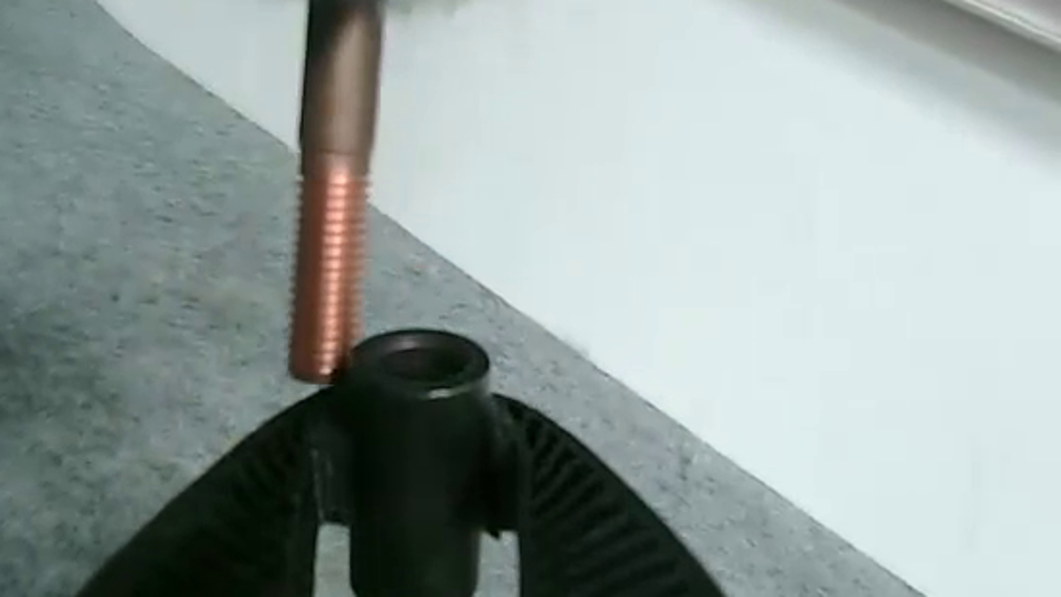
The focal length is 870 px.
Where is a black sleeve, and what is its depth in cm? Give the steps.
Position in the image: (410, 458)
Opposite edges: (349, 482), (518, 462)
Size in pixels = √((518 − 349)² + (482 − 462)²) = 170 px
Actual size ≈ 2.2 cm
Depth = focal length × actual size / size in pixels = 870 × 2.2 / 170 = 11.3 cm
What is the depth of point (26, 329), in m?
0.296
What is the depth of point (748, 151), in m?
0.425
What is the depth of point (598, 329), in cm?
47.1
